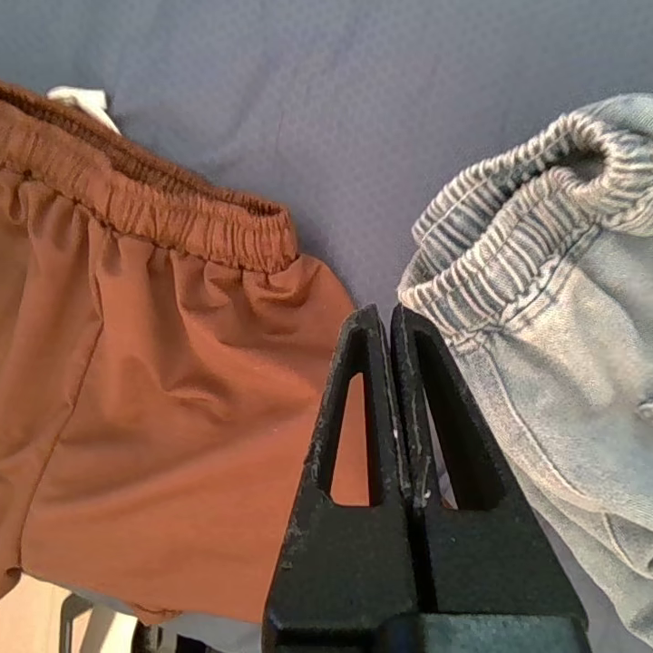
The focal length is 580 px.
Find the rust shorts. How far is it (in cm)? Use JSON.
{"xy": [96, 341], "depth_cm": 38.8}
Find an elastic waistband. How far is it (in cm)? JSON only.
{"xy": [24, 132], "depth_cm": 38.5}
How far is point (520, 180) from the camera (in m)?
0.301
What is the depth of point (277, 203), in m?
0.388
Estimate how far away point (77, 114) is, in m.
0.395
